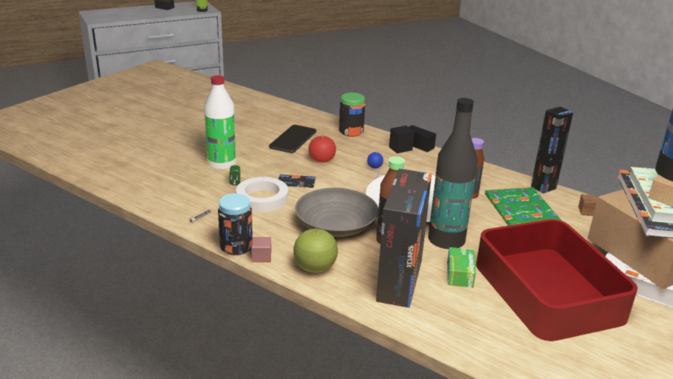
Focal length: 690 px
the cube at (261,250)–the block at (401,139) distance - 2 feet
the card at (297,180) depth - 5 feet
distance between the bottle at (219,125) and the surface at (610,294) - 3 feet
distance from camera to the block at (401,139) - 6 feet
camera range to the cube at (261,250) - 4 feet
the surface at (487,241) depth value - 4 feet
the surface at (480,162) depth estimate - 5 feet
